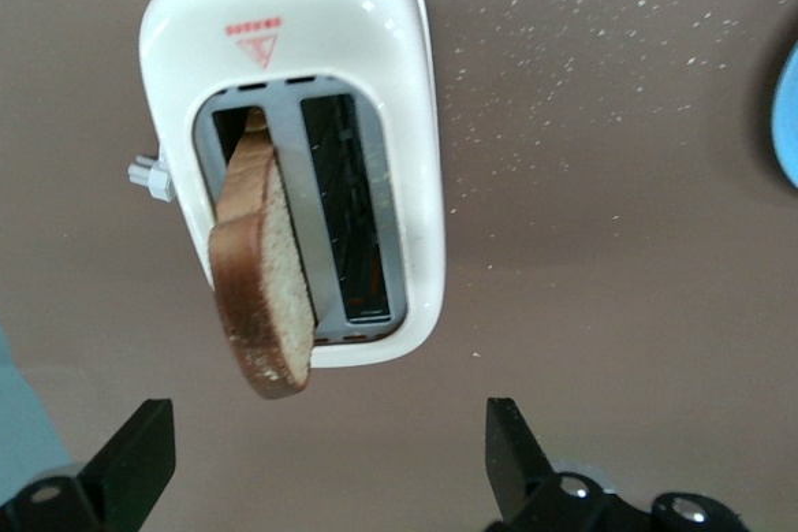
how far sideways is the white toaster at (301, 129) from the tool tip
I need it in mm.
19 mm left
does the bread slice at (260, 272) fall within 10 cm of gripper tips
yes
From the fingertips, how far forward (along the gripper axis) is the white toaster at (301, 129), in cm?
around 8.3 cm
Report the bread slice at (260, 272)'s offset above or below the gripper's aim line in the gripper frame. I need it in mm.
35 mm up
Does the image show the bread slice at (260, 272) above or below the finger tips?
above
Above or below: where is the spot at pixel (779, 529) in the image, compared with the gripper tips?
below
